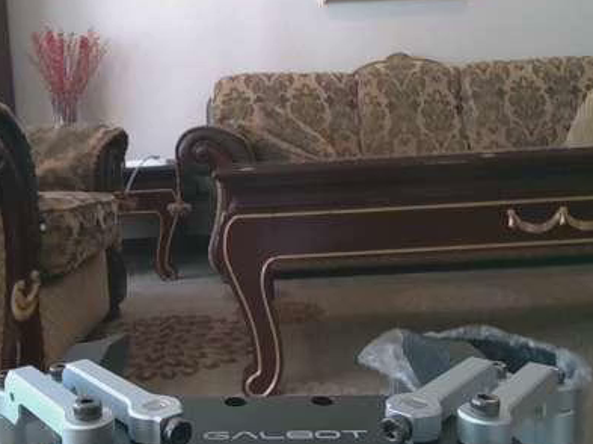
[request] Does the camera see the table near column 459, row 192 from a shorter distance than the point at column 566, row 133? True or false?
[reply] true
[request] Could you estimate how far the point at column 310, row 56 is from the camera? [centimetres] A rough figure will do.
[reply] 332 cm from the camera.
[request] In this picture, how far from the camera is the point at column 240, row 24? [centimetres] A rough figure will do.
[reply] Somewhere near 327 cm.
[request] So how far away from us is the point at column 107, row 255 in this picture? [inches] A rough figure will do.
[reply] The depth is 74 in.
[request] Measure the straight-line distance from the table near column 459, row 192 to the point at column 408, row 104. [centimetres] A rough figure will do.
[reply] Around 188 cm, point to point.
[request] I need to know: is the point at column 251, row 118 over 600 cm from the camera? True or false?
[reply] false
